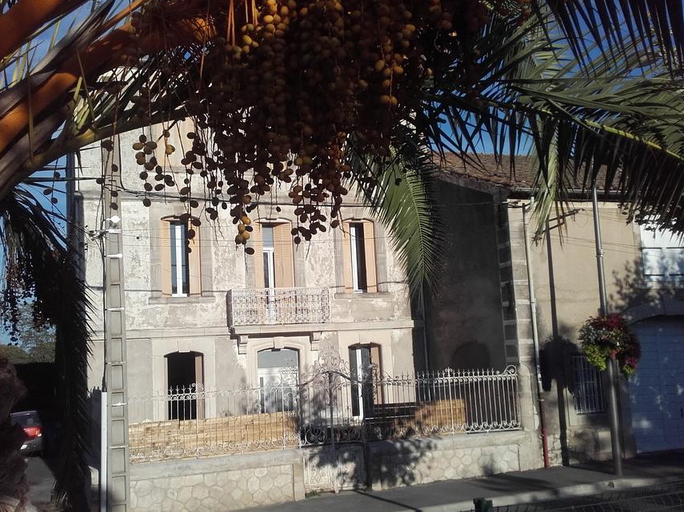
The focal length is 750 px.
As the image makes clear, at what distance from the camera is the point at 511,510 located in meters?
11.2

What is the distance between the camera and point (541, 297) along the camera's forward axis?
16595mm

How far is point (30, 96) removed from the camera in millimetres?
2516

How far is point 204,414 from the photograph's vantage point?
1537 centimetres

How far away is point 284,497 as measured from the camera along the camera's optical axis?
13.2 meters

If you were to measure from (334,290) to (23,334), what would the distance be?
15653 mm

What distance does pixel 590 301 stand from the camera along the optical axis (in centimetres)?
1691

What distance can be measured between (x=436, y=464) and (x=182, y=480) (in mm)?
5096

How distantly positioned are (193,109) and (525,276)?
14.6 metres

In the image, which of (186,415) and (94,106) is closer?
(94,106)

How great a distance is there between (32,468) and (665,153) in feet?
63.9

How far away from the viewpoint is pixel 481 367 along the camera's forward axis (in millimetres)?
18013

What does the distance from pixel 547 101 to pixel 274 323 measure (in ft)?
55.7

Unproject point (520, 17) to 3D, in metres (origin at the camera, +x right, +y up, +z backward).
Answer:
(0.65, 0.87, -2.76)

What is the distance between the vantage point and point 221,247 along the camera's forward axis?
1998cm

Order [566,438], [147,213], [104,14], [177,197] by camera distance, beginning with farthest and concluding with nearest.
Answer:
1. [147,213]
2. [566,438]
3. [177,197]
4. [104,14]

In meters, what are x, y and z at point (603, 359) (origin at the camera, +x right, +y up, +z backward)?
(5.15, -2.05, -14.81)

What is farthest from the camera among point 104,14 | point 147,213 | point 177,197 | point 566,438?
point 147,213

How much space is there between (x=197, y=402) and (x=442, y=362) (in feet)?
27.8

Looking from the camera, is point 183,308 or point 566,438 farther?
point 183,308

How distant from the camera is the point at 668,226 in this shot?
3.33 meters

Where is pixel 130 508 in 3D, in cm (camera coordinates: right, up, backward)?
(-336, -402, -1170)

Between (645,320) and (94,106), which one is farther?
(645,320)
